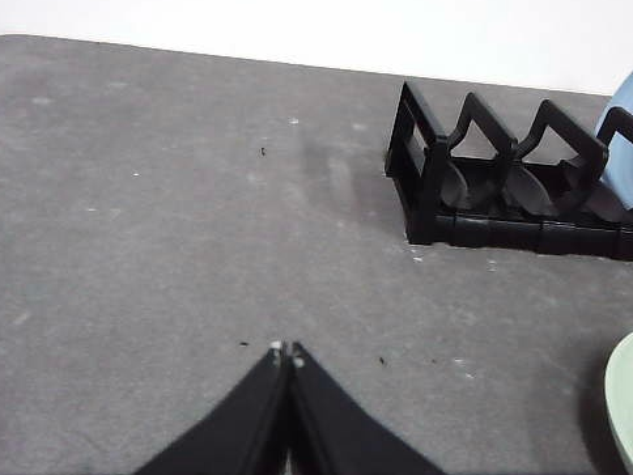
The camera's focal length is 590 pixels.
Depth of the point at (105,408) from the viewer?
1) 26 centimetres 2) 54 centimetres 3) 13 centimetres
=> 1)
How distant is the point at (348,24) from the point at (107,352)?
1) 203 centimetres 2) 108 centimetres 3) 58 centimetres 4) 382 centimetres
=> 3)
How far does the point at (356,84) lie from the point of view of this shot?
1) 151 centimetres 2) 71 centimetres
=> 2)
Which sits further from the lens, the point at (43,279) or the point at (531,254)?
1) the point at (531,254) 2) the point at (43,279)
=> 1)
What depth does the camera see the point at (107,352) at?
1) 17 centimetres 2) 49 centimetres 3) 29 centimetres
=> 3)
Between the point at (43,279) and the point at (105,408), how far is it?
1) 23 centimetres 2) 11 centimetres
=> 2)
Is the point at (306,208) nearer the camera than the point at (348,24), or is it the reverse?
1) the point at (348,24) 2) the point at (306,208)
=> 2)
